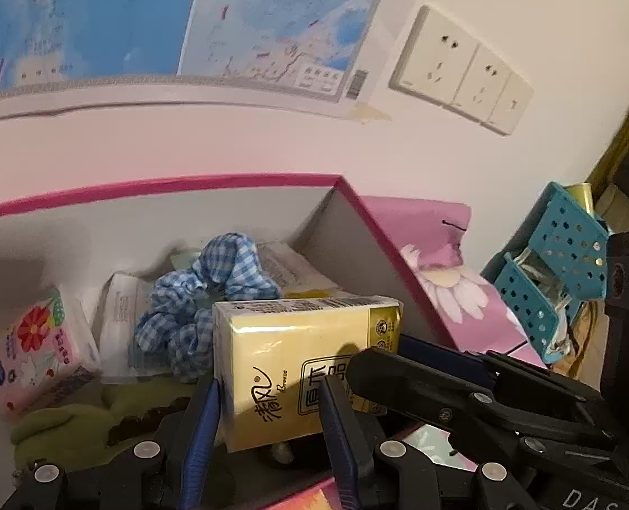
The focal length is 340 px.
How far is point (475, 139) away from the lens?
15.27 inches

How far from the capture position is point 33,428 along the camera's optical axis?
9.9 cm

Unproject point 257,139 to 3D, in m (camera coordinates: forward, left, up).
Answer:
(0.259, 0.043, 0.092)

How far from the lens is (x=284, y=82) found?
23.3cm

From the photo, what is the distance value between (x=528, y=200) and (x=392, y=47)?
54.0 cm

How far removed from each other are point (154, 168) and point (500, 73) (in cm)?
37.5

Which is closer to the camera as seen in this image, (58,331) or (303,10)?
(58,331)

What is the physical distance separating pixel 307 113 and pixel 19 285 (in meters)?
0.251

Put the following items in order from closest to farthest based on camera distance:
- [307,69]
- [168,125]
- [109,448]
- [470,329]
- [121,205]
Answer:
1. [109,448]
2. [121,205]
3. [168,125]
4. [307,69]
5. [470,329]

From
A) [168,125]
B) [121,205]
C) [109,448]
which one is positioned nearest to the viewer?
[109,448]

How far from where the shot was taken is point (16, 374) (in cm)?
12.3

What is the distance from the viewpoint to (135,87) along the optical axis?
7.04 inches

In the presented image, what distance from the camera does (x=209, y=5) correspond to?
164 millimetres

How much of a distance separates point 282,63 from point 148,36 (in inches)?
3.77

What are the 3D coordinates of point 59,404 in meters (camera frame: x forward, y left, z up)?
(0.130, 0.132, -0.076)

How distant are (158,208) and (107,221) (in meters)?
0.032

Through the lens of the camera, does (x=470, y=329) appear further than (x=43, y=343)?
Yes

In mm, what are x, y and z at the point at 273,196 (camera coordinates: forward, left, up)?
(235, 28, 41)

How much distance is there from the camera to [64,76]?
0.475ft

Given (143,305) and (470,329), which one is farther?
(470,329)

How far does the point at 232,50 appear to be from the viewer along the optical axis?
0.640ft

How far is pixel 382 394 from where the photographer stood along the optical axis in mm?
112

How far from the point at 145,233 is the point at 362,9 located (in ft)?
0.744
